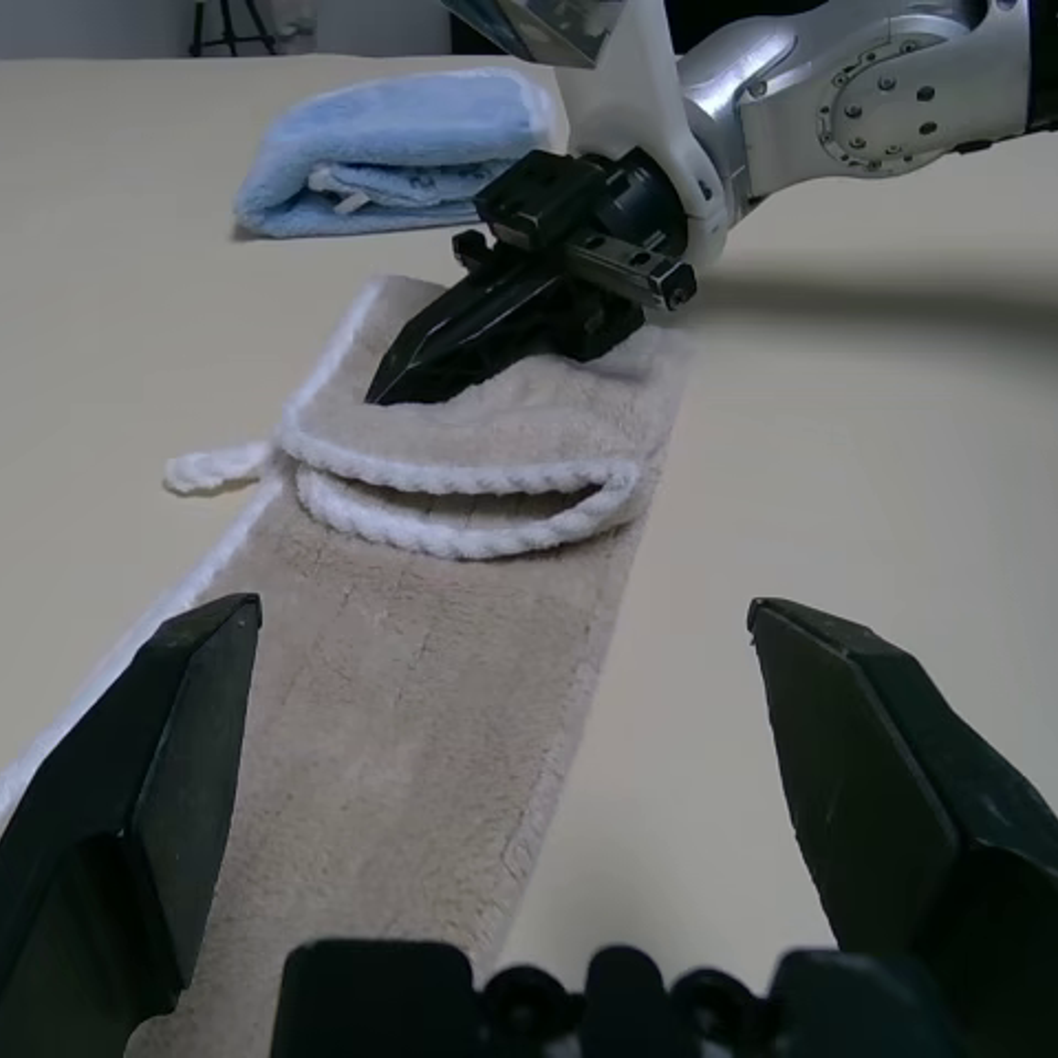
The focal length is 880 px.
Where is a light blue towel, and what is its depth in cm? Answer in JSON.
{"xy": [375, 155], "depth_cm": 44.8}
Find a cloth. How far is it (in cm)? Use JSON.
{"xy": [419, 684], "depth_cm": 22.2}
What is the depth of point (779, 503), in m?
0.273
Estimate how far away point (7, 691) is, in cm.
23.9
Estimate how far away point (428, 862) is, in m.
0.186
